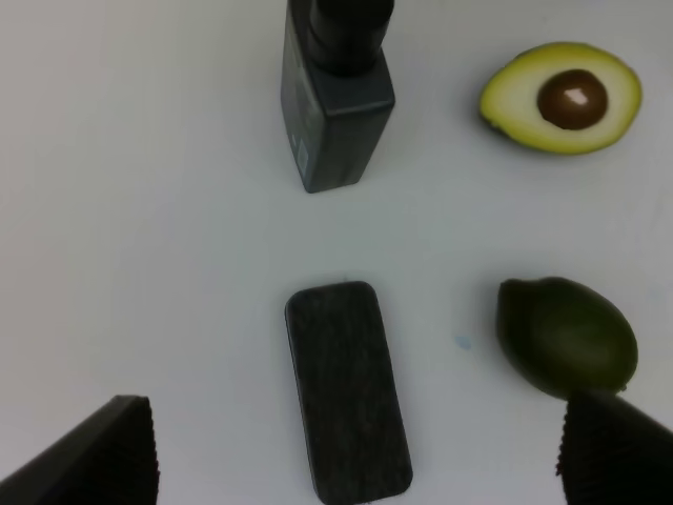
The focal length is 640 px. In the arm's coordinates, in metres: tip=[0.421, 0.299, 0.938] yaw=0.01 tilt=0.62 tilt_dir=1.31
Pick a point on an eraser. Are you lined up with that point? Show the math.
Eraser: pixel (347, 389)
Going straight down, the gripper lands at: (268, 393)
Gap right in the picture ≈ 0.040 m
Gap up in the picture ≈ 0.003 m
Picture right, in the arm's axes = (cos(yaw), sin(yaw)) = (cos(0.01), sin(0.01)) = (1.000, 0.010)
Picture up, in the arm's axes = (-sin(yaw), cos(yaw)) = (-0.010, 1.000)
Move = gap right · picture right + gap up · picture up = 0.040 · (1.000, 0.010) + 0.003 · (-0.010, 1.000) = (0.040, 0.003) m
New position = tip + move = (0.421, 0.299) + (0.040, 0.003) = (0.461, 0.302) m
Distance to move = √(0.040² + 0.003²) = 0.040 m
Lined up (within 0.02 m)? 0.040 ≥ 0.02, so no
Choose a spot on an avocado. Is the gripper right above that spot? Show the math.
Avocado: pixel (568, 335)
Going straight down, the gripper lands at: (268, 393)
Gap right in the picture ≈ 0.144 m
Gap up in the picture ≈ 0.029 m
Picture right, in the arm's axes = (cos(yaw), sin(yaw)) = (cos(0.01), sin(0.01)) = (1.000, 0.010)
Picture up, in the arm's axes = (-sin(yaw), cos(yaw)) = (-0.010, 1.000)
Move = gap right · picture right + gap up · picture up = 0.144 · (1.000, 0.010) + 0.029 · (-0.010, 1.000) = (0.144, 0.030) m
New position = tip + move = (0.421, 0.299) + (0.144, 0.030) = (0.565, 0.329) m
Distance to move = √(0.144² + 0.030²) = 0.147 m
Lined up (within 0.02 m)? 0.147 ≥ 0.02, so no
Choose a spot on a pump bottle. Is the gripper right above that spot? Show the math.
Pump bottle: pixel (333, 106)
Going straight down, the gripper lands at: (268, 393)
Gap right in the picture ≈ 0.017 m
Gap up in the picture ≈ 0.120 m
Picture right, in the arm's axes = (cos(yaw), sin(yaw)) = (cos(0.01), sin(0.01)) = (1.000, 0.010)
Picture up, in the arm's axes = (-sin(yaw), cos(yaw)) = (-0.010, 1.000)
Move = gap right · picture right + gap up · picture up = 0.017 · (1.000, 0.010) + 0.120 · (-0.010, 1.000) = (0.016, 0.120) m
New position = tip + move = (0.421, 0.299) + (0.016, 0.120) = (0.437, 0.419) m
Distance to move = √(0.016² + 0.120²) = 0.121 m
Lined up (within 0.02 m)? 0.121 ≥ 0.02, so no
